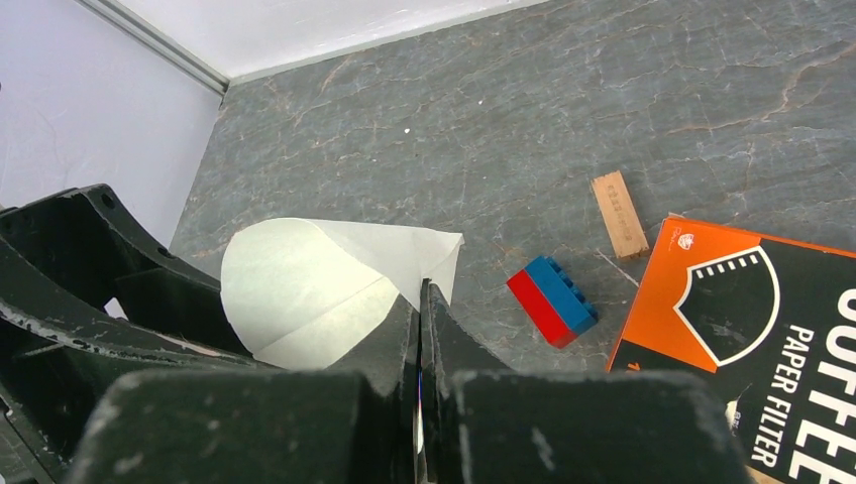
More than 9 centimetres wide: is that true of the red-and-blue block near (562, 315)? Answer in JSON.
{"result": false}
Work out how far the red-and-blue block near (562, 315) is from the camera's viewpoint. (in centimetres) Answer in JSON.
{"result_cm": 33.5}
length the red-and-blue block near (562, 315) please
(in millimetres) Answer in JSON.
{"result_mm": 67}
